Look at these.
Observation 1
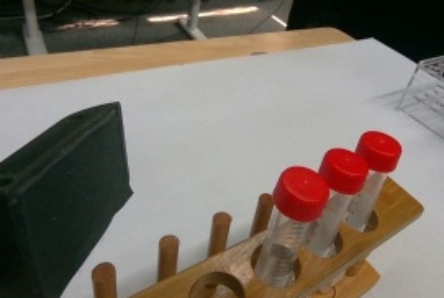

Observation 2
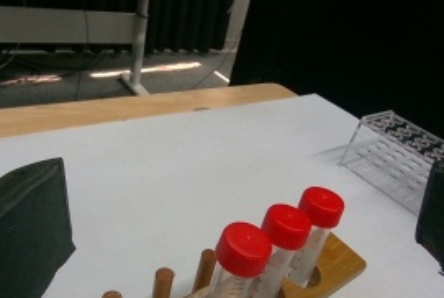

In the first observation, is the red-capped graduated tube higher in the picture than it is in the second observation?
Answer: yes
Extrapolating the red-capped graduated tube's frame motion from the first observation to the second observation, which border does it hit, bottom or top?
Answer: bottom
